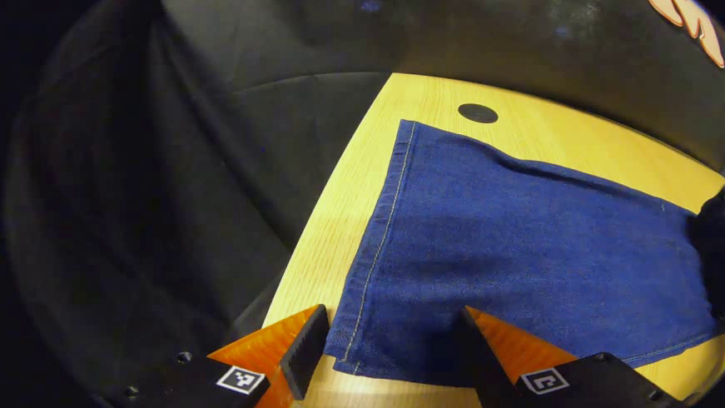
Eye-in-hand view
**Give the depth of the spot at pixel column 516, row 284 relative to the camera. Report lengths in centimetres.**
about 14.5 cm

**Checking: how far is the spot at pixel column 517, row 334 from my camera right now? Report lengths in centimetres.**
about 8.8 cm

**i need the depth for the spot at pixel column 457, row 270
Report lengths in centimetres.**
about 15.7 cm

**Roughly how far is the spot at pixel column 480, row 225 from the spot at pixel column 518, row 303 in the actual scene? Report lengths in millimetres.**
about 70 mm

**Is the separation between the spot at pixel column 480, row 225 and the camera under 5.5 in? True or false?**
false

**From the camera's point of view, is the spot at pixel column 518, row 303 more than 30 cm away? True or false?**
false

